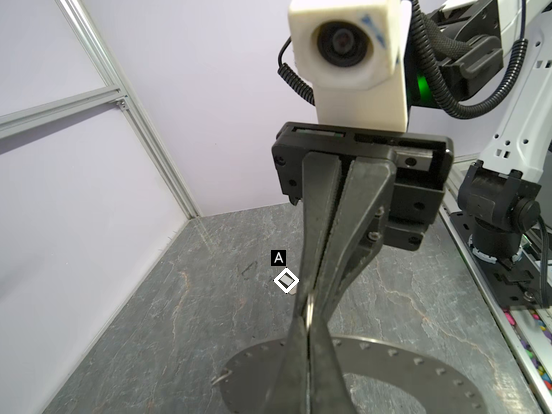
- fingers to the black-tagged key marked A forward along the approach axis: 29.9cm
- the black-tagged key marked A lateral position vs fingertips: 3.1cm to the left
